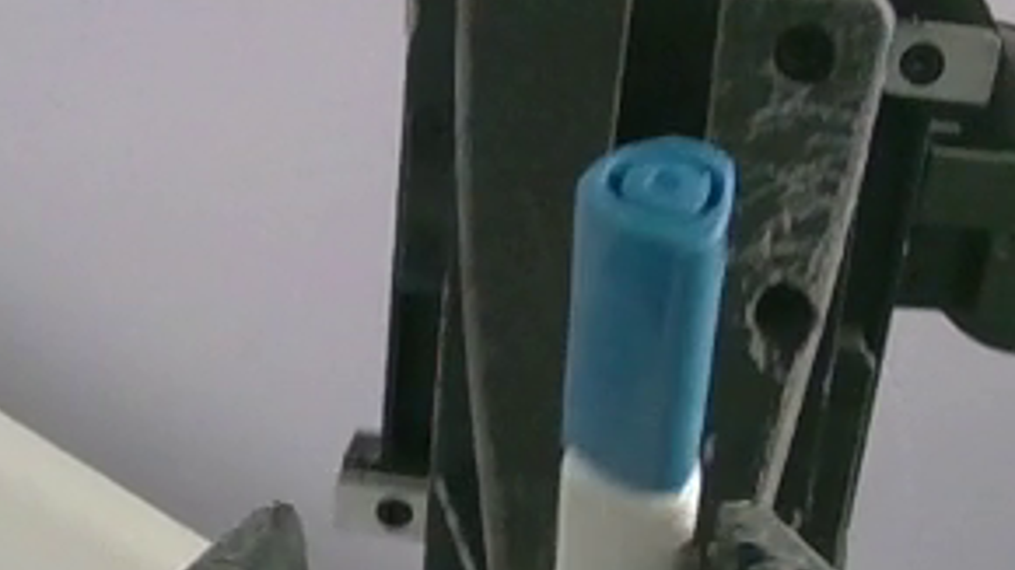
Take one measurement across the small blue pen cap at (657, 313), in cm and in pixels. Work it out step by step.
Real size ≈ 1.2 cm
Endpoints: (570, 302), (716, 321)
Size in the image = √((716 − 570)² + (321 − 302)²) = 147 px
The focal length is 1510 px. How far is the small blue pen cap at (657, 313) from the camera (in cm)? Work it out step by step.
Depth = focal length × real size ÷ size in the image = 1510 × 1.2 ÷ 147 = 12.3 cm
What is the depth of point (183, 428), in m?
0.810
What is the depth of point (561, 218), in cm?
18.5
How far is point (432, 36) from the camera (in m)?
0.196
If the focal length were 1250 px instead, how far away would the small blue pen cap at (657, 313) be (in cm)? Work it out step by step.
Depth = focal length × real size ÷ size in the image = 1250 × 1.2 ÷ 147 = 10.2 cm
